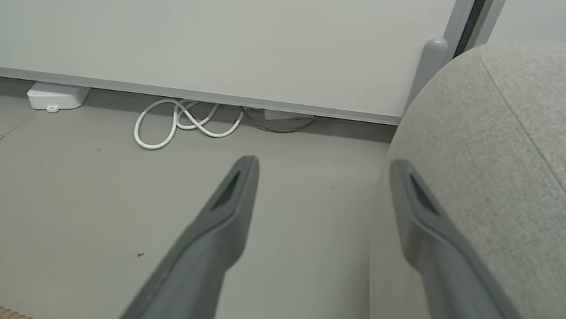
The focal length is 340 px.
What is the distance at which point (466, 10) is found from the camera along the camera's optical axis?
0.48m

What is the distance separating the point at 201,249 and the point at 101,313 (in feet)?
1.42

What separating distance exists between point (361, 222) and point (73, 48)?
59.0 centimetres

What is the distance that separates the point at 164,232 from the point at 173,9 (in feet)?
1.15

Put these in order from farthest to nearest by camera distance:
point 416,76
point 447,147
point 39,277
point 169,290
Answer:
point 416,76
point 39,277
point 447,147
point 169,290

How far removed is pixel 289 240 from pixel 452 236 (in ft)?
1.46

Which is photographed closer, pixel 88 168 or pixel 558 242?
pixel 558 242

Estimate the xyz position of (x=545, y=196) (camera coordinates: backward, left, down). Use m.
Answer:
(-0.133, -0.116, 0.017)

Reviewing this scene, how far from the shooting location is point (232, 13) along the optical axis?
1.784ft

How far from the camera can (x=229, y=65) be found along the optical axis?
1.988ft

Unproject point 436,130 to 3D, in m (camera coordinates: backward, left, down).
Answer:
(-0.236, -0.114, -0.022)

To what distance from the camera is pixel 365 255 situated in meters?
0.49

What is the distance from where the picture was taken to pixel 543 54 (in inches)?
8.64

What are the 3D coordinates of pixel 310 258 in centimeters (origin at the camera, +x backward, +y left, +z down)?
(-48.2, -3.9, 14.2)

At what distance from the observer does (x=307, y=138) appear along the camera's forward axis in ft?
2.26

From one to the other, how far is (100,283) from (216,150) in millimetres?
285

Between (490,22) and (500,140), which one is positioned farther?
(490,22)

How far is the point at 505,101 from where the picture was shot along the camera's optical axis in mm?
190

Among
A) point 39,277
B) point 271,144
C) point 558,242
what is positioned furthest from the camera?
point 271,144

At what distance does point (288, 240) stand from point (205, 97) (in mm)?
325

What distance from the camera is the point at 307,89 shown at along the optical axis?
0.61m

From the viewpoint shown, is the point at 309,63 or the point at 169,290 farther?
the point at 309,63

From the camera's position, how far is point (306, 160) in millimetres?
640
